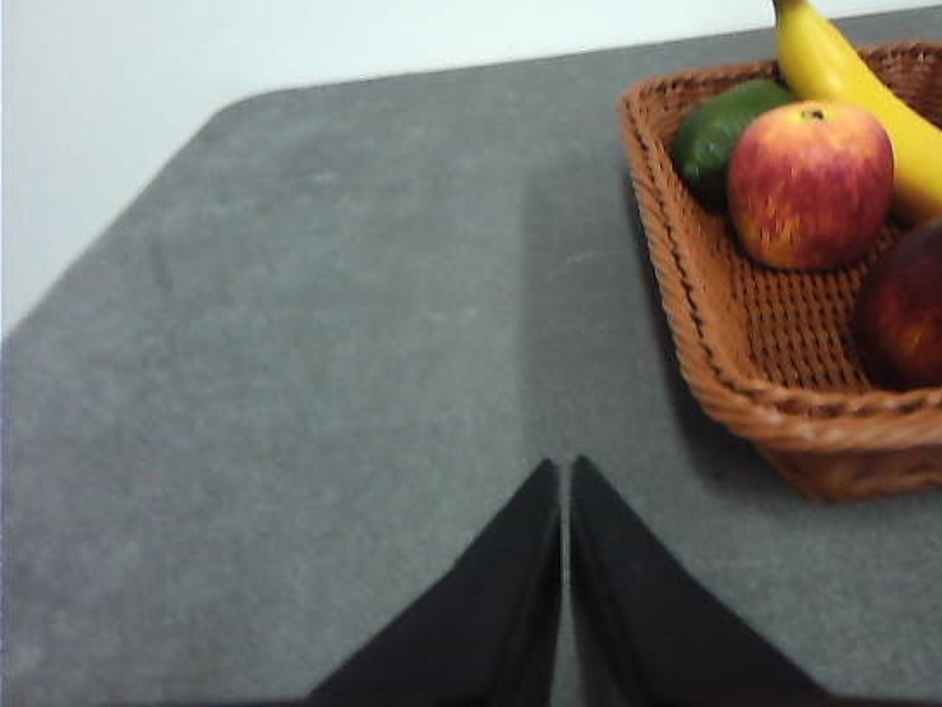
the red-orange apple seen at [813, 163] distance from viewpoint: 12.4 inches
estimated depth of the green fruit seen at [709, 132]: 15.0 inches
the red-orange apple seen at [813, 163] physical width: 2.6 inches
